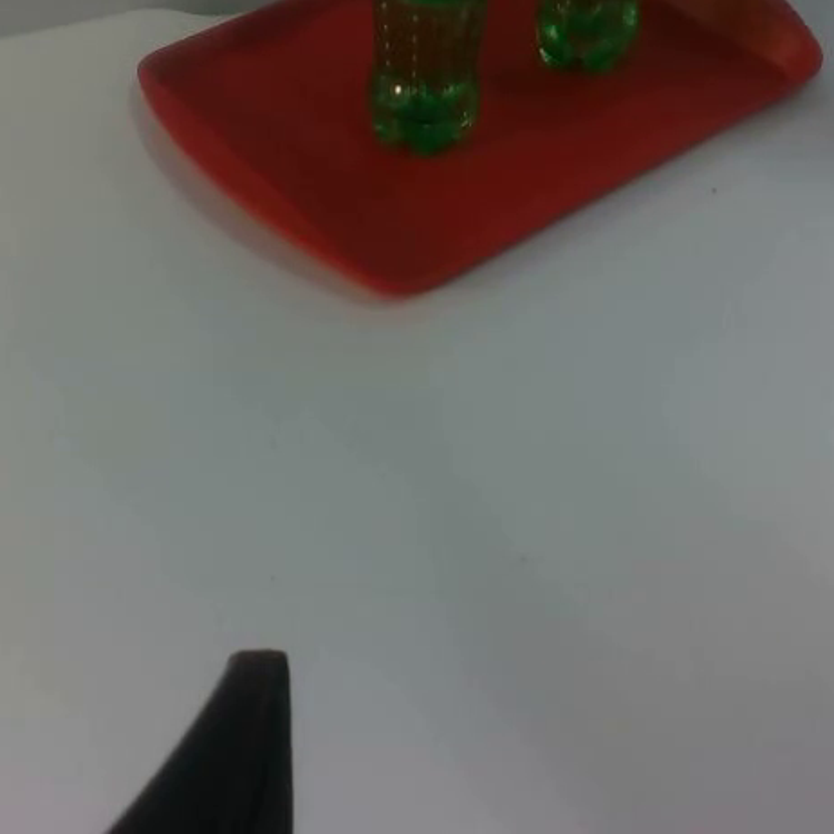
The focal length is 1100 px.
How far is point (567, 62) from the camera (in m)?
0.680
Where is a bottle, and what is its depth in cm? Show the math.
Location: (428, 8)
Endpoints: (374, 59), (475, 61)
Apparent size = sqrt((475 - 374)^2 + (61 - 59)^2) = 101 px
Real size ≈ 5.5 cm
Distance = focal length * real size / apparent size = 1100 * 5.5 / 101 = 59.9 cm
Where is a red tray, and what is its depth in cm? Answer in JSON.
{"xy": [260, 94], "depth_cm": 67.2}
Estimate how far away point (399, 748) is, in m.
0.412
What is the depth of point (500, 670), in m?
0.432
